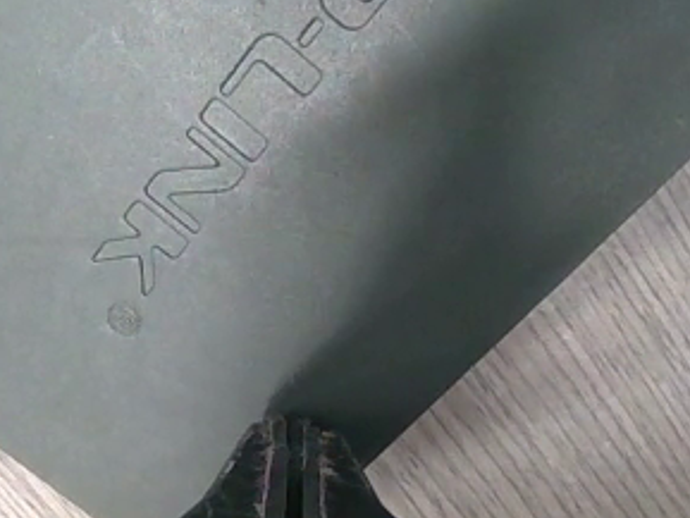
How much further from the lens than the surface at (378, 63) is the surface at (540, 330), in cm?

3.9 centimeters

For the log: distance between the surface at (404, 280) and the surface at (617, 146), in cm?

3.6 centimeters

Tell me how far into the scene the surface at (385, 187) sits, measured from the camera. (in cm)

13.8 centimeters

